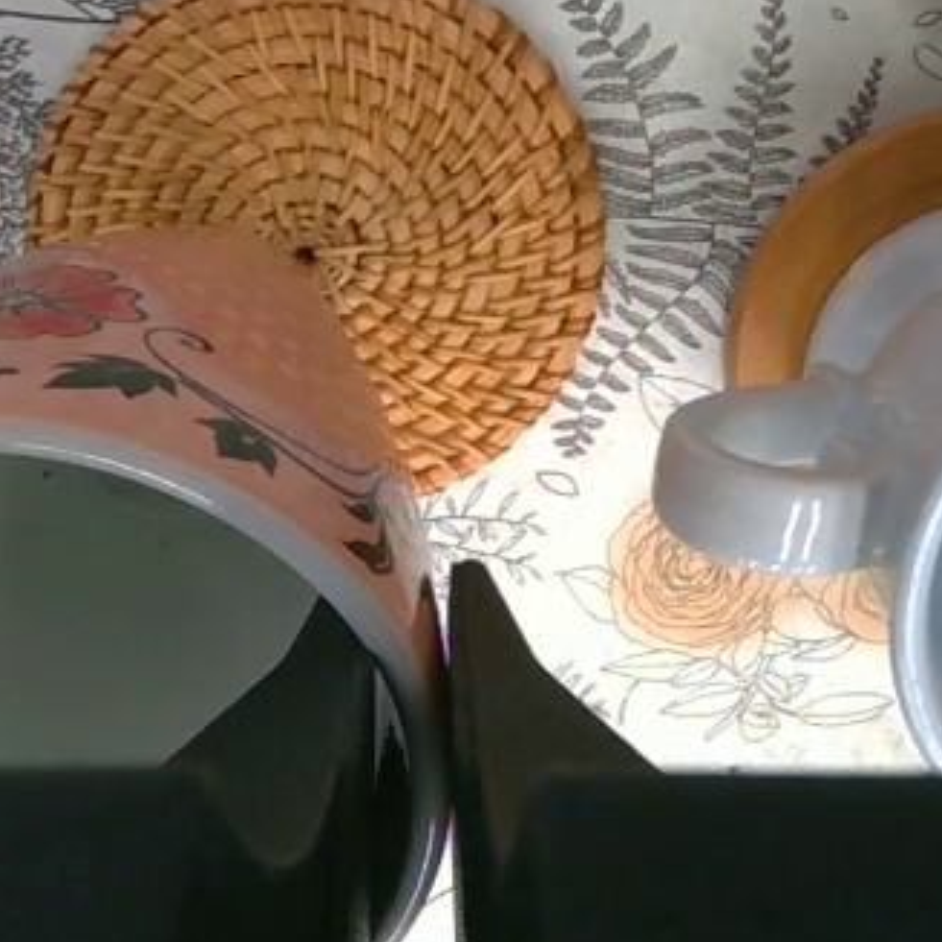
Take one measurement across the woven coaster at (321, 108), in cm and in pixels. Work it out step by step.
Actual span ≈ 10.1 cm
Edge pixels: (119, 30), (587, 330)
Span in the image = √((587 - 119)² + (330 - 30)²) = 556 px
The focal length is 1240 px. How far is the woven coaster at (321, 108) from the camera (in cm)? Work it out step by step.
Depth = focal length · actual span / span in the image = 1240 · 10.1 / 556 = 22.5 cm
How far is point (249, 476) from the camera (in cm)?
10.8
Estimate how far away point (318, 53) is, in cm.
21.8
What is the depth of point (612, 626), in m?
0.265
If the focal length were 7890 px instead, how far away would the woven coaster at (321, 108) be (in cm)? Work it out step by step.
Depth = focal length · actual span / span in the image = 7890 · 10.1 / 556 = 143.3 cm
